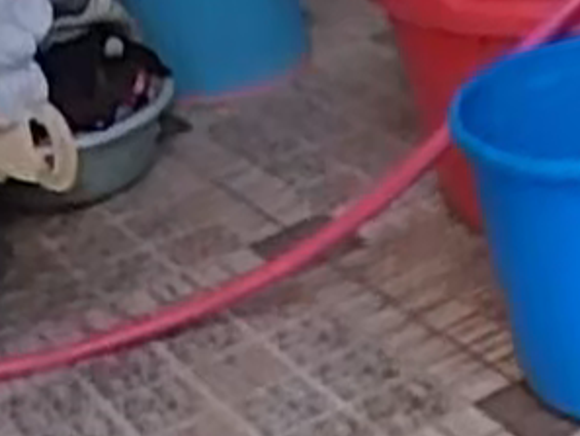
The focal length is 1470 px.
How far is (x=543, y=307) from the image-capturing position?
1119 millimetres

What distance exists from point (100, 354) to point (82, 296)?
21.4cm

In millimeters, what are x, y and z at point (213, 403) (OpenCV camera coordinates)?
(-69, 169, 1351)

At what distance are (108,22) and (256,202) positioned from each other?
1.050 feet

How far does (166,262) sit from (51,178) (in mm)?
208

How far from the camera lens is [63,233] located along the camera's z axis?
1.779 meters

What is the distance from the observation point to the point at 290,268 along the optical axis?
1433mm

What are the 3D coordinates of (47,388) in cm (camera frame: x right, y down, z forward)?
(-22.8, 16.1, 142.2)

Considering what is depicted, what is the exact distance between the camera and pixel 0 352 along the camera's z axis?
150.3cm

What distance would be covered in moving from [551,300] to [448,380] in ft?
0.639

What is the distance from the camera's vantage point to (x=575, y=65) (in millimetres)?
1211

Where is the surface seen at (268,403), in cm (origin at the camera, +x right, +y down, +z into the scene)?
(-1.9, 16.6, 132.1)

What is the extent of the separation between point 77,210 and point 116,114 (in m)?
0.127

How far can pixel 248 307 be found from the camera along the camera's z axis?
148.0cm

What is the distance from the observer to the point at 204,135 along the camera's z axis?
6.410 ft

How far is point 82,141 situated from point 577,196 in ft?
2.972

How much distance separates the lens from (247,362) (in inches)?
55.18

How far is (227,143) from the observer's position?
6.180 feet
